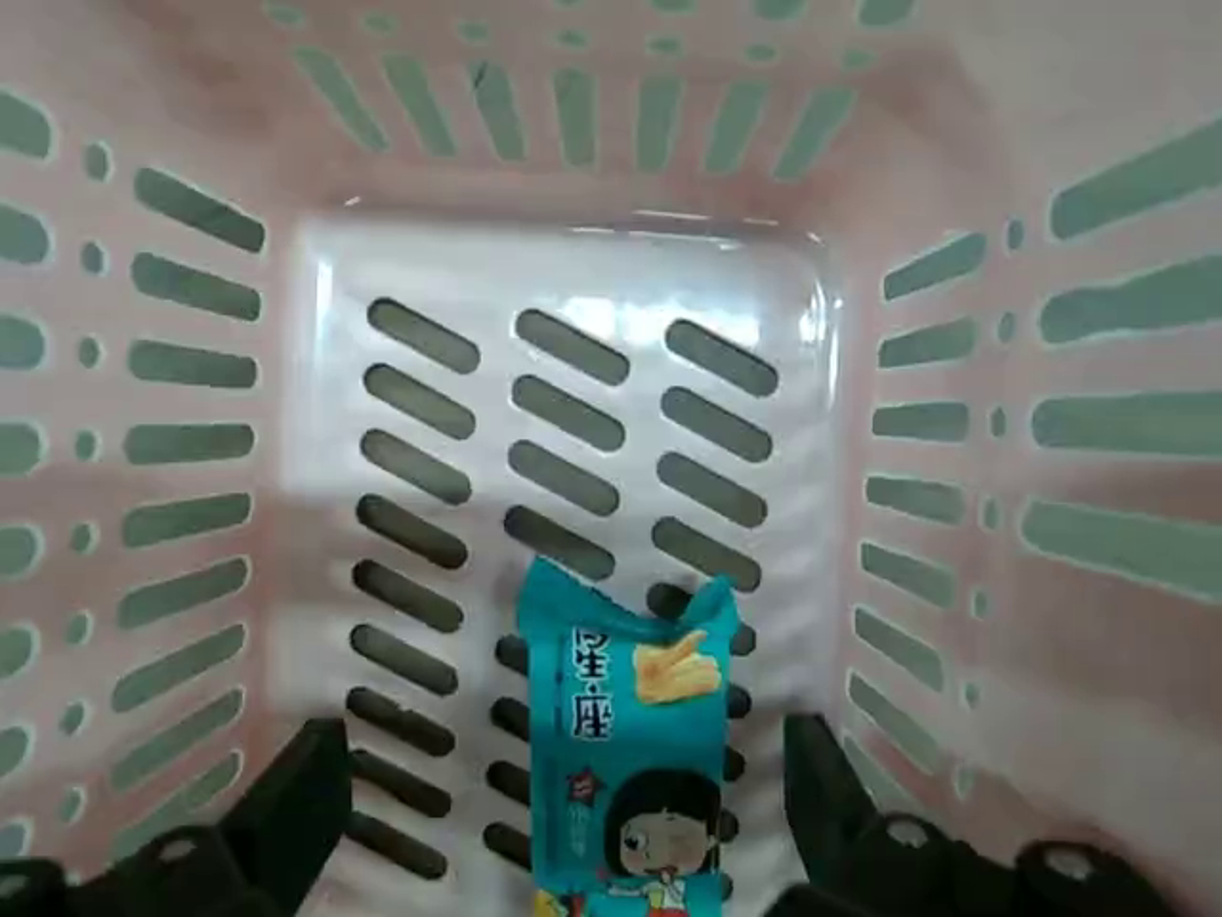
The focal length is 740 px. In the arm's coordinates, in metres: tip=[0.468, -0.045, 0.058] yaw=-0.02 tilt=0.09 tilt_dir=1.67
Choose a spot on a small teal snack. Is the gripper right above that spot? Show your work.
Small teal snack: at (629, 747)
Going straight down, the gripper lands at: (577, 696)
Gap right in the picture ≈ 0.012 m
Gap up in the picture ≈ -0.013 m
Picture right, in the arm's axes = (cos(yaw), sin(yaw)) = (cos(-0.02), sin(-0.02)) = (1.000, -0.020)
Picture up, in the arm's axes = (-sin(yaw), cos(yaw)) = (0.020, 1.000)
Move = gap right · picture right + gap up · picture up = 0.012 · (1.000, -0.020) + (-0.013) · (0.020, 1.000) = (0.012, -0.013) m
Target = tip + move = (0.468, -0.045) + (0.012, -0.013) = (0.480, -0.058) m
Length of the move = √(0.012² + (-0.013)²) = 0.018 m
Lined up (within 0.02 m)? 0.018 < 0.02, so yes
